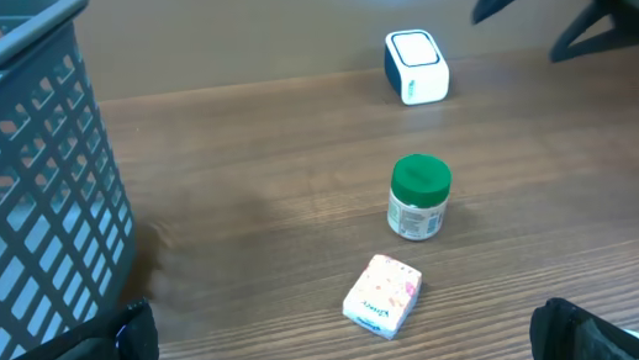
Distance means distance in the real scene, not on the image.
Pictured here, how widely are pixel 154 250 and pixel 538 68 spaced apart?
2.520 feet

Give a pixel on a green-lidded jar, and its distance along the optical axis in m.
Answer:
[420,196], 0.424 m

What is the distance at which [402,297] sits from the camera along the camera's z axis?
1.288 ft

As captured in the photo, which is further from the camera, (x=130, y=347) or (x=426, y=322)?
(x=426, y=322)

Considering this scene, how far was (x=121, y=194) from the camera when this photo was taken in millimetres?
428

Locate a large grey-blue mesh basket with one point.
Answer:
(16, 202)

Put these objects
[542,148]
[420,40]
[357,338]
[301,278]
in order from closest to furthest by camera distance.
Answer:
[357,338], [301,278], [542,148], [420,40]

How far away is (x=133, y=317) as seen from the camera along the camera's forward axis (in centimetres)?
9.0

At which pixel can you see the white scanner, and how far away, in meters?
(417, 67), 0.668 meters

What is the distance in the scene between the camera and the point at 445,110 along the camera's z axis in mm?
681

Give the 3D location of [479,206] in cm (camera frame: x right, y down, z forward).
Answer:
(20.9, 3.5, 50.8)

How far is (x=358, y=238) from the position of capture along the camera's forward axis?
0.482 metres

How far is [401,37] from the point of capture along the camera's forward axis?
704mm

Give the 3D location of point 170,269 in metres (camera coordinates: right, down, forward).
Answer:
(-0.167, 0.101, 0.465)

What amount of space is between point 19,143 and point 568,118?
2.381 ft

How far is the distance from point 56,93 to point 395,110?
0.503 metres

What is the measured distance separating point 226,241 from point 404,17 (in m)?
0.537

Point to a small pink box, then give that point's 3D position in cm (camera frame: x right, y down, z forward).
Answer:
(385, 296), at (6.6, 11.6, 39.5)

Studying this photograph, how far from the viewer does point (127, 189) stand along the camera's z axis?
57.0 centimetres

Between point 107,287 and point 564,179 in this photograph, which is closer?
point 107,287

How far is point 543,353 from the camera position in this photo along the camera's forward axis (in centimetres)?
9.2
